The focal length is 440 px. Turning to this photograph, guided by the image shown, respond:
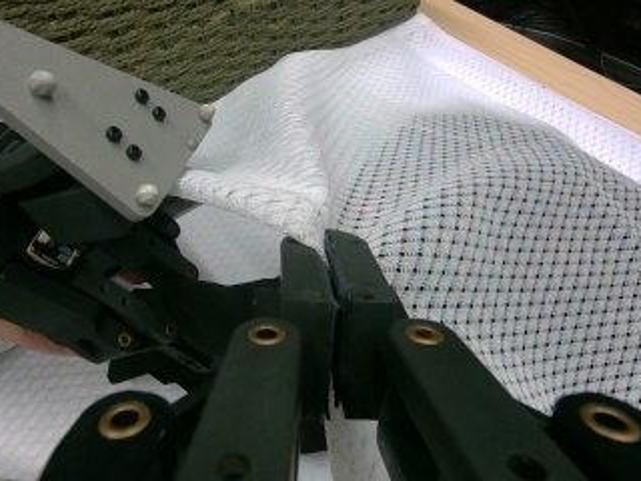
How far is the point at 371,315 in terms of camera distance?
81 mm

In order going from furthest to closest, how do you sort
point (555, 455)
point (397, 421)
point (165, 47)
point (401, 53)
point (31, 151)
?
1. point (401, 53)
2. point (165, 47)
3. point (31, 151)
4. point (397, 421)
5. point (555, 455)

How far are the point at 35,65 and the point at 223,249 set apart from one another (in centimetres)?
17.0

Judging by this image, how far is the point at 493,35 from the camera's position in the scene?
449 millimetres

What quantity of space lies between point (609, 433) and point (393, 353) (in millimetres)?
29

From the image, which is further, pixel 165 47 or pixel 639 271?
pixel 165 47

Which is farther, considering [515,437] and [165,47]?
[165,47]

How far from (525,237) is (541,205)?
1.6 cm

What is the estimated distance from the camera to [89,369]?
0.210 m

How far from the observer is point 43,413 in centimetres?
19.4

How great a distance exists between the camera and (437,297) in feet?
0.641

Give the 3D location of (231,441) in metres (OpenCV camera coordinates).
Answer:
(-0.011, 0.024, 0.050)

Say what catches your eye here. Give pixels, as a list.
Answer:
- mesh bag [507,223]

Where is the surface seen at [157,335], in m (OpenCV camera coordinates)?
(-0.062, 0.036, 0.159)

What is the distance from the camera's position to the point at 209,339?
16.1cm

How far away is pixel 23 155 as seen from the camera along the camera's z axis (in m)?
0.114

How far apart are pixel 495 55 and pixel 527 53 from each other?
0.033 m

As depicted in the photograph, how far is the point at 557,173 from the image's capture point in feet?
0.681
